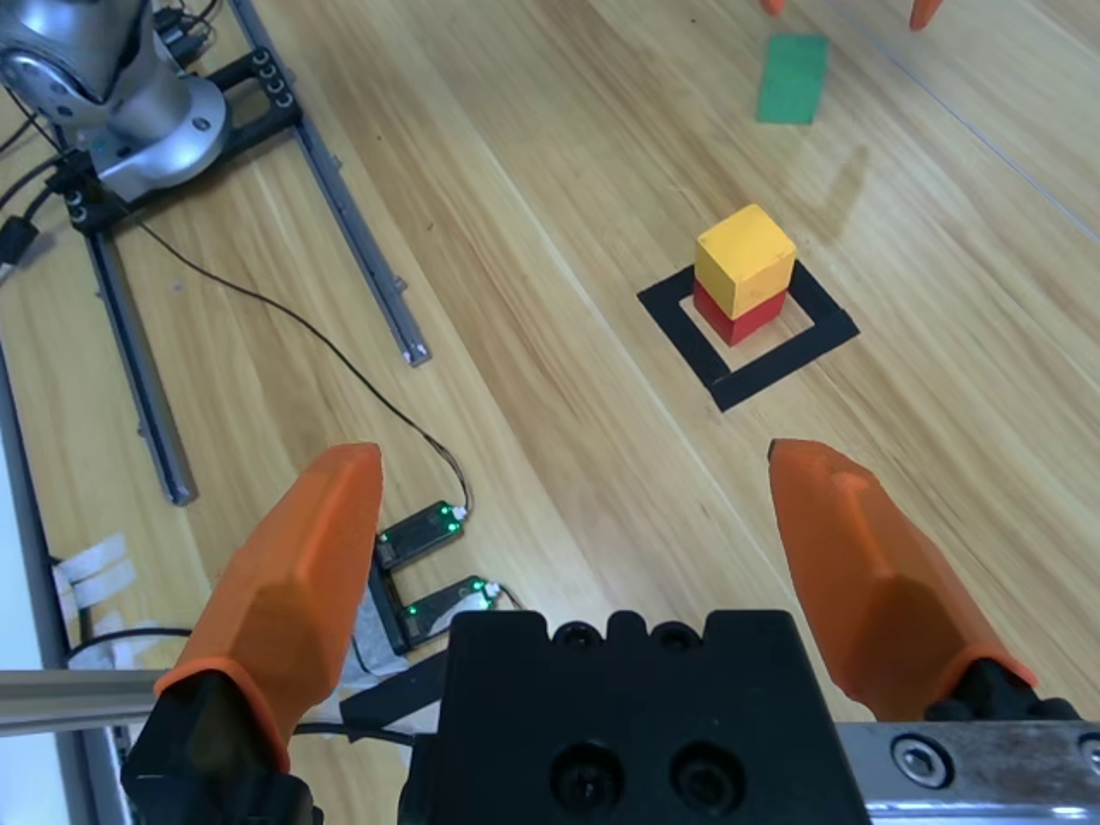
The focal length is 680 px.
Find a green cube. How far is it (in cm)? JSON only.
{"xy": [793, 79], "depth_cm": 44.8}
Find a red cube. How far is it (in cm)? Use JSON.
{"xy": [753, 322], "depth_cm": 41.8}
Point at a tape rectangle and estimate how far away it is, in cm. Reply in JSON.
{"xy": [748, 389], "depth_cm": 42.3}
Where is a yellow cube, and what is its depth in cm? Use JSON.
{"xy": [745, 255], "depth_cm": 36.5}
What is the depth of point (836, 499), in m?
0.12
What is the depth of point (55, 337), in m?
0.53
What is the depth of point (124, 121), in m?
0.48
